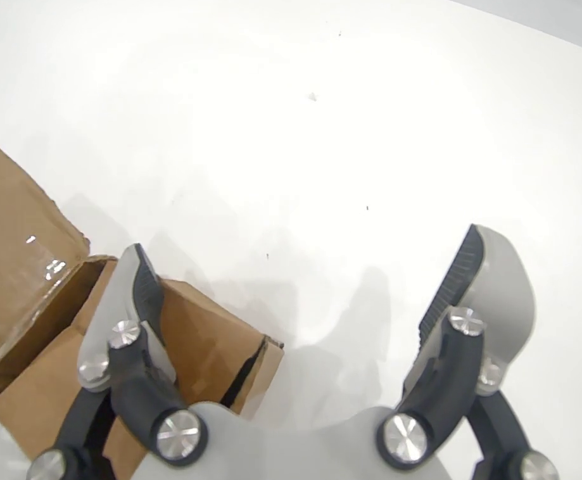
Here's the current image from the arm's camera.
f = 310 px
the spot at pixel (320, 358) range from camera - 0.175 metres
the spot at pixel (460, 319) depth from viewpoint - 0.080 metres
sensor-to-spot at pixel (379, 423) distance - 0.061 metres
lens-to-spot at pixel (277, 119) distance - 0.229 metres
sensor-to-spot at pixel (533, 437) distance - 0.164 metres
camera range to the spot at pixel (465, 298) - 0.083 metres
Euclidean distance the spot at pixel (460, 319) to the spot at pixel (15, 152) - 0.296 metres
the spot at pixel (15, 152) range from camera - 0.213 metres
